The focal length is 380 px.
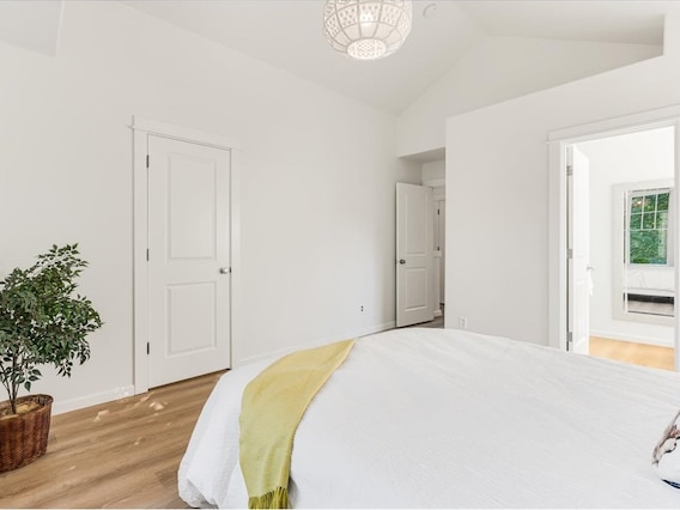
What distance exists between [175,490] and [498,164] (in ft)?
11.6

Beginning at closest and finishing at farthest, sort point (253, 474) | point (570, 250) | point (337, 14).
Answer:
point (253, 474), point (337, 14), point (570, 250)

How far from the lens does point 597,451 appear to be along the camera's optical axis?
0.91 meters

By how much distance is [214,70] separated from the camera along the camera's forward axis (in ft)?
11.0

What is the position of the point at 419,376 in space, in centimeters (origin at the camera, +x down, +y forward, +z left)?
(44, 140, -29)

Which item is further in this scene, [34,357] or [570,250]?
[570,250]

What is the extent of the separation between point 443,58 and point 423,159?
1.36 meters

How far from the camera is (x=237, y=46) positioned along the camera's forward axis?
11.3 ft

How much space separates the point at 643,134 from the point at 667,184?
1.97ft

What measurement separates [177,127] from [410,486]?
123 inches

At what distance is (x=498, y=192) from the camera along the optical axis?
3.65 metres

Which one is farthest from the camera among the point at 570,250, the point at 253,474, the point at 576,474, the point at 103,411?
the point at 570,250

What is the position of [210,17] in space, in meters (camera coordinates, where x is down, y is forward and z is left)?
(-1.95, 3.08, 1.07)

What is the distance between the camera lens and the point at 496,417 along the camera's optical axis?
108 cm

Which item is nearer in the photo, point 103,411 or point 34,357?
point 34,357

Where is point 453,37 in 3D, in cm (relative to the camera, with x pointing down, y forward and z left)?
(-239, 425, -124)

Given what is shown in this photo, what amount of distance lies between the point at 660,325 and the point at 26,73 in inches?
243

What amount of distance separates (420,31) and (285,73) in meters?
1.46

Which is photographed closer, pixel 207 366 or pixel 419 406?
pixel 419 406

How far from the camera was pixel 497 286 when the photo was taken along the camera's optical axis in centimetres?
365

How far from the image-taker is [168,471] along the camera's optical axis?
74.1 inches

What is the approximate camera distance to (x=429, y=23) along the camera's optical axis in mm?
3888

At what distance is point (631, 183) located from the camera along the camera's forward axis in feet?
14.7
